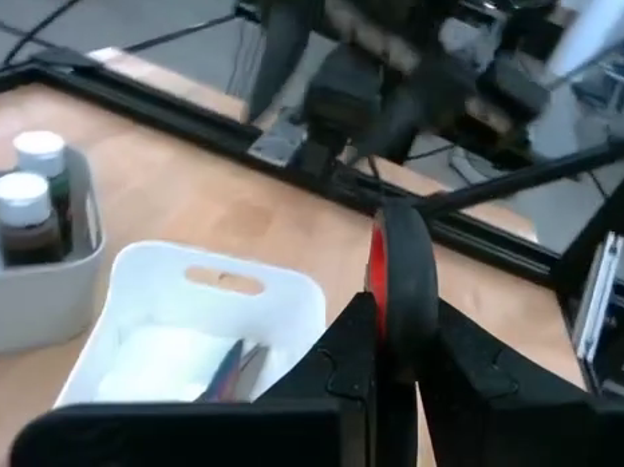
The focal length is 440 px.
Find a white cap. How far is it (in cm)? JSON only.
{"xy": [20, 188], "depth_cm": 25.7}
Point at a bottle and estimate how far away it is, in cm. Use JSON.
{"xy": [27, 230], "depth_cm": 26.4}
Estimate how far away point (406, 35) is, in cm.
20.9
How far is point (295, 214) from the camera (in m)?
0.507
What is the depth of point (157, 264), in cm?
29.3
